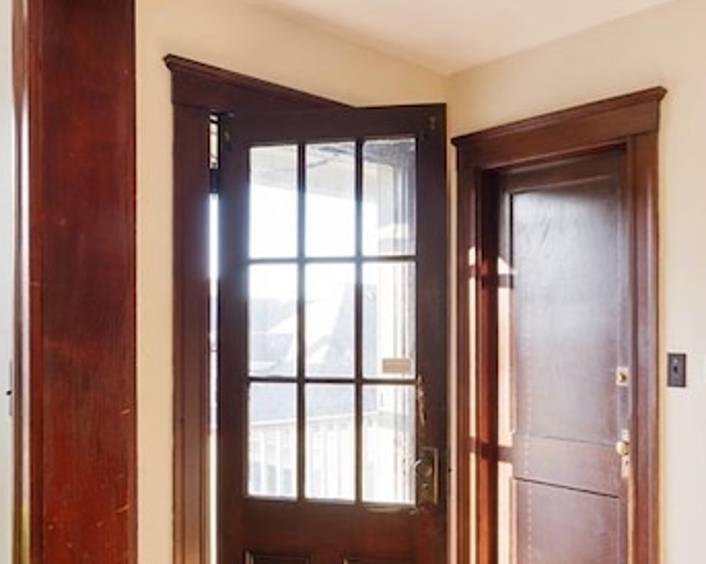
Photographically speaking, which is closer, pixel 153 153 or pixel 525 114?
pixel 153 153

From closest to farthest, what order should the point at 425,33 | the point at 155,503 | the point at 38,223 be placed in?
the point at 38,223 → the point at 155,503 → the point at 425,33

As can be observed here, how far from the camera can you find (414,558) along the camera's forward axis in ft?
8.10

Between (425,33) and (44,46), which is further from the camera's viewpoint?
(425,33)

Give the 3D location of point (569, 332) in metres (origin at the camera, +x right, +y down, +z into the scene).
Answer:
(0.88, 0.21, 3.11)

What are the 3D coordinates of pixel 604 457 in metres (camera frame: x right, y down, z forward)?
(0.97, 0.68, 2.94)

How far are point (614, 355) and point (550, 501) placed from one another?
26.7 inches

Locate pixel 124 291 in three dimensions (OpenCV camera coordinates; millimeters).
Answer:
(-445, 20, 1521)

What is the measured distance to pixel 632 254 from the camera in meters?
2.84

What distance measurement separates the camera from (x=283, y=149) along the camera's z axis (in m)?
2.71

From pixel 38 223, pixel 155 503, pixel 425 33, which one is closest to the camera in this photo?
pixel 38 223

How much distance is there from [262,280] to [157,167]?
506mm

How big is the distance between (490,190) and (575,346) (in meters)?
0.81

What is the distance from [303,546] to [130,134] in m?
1.60

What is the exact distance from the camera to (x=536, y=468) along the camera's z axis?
3.19m

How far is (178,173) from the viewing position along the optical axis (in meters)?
2.61

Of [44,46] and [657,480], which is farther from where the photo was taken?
[657,480]

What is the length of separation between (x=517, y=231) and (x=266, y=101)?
1.22 metres

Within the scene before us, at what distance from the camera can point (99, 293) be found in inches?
58.7

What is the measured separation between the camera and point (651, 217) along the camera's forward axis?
2761 millimetres

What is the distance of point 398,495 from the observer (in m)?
2.52

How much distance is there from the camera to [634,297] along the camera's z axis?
2.81m

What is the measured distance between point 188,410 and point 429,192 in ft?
3.53
